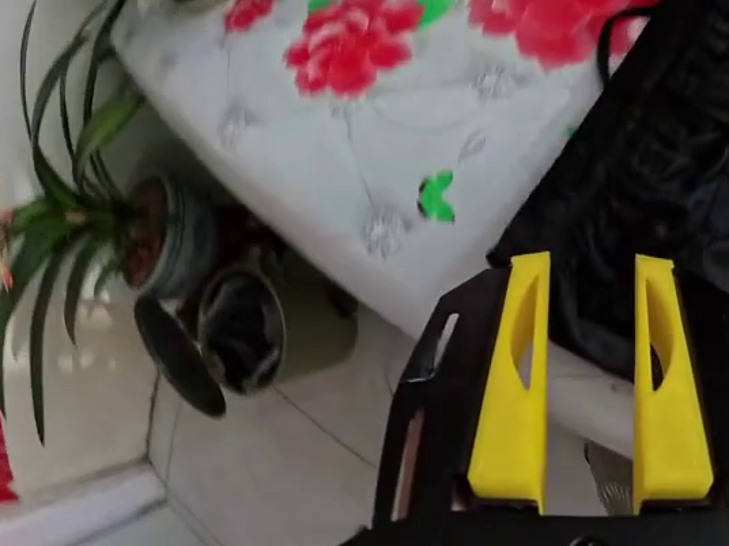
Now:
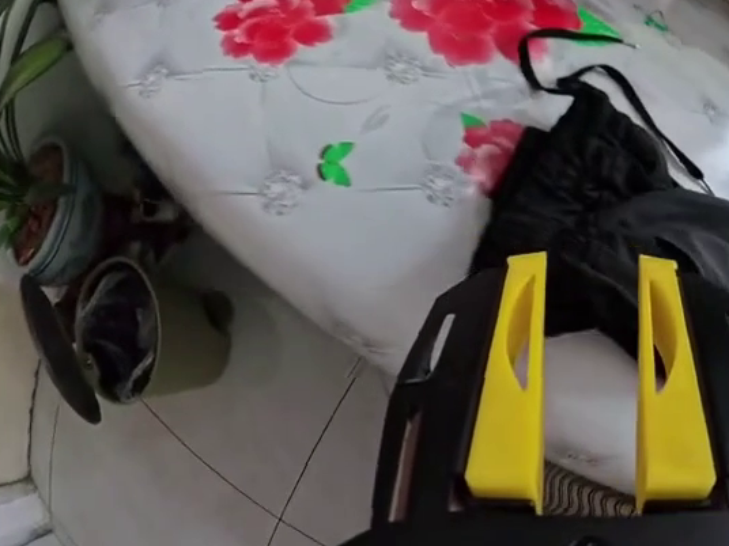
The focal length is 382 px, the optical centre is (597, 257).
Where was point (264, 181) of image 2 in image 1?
[365, 223]
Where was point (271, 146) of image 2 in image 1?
[367, 185]
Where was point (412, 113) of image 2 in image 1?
[511, 131]
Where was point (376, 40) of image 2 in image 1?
[459, 52]
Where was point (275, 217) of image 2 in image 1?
[382, 262]
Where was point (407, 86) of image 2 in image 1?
[500, 101]
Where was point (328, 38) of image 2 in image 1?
[408, 58]
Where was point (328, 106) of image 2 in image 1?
[420, 135]
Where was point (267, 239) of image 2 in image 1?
[376, 281]
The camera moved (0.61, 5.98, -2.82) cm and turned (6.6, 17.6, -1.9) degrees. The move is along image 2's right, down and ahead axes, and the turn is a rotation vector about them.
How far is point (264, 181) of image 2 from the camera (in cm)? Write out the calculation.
Same point in image 1: (365, 223)
Lens distortion: too large to triangulate
Depth ≈ 25.7 cm
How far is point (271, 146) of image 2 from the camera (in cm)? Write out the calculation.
Same point in image 1: (367, 185)
Lens distortion: too large to triangulate
Depth ≈ 26.4 cm
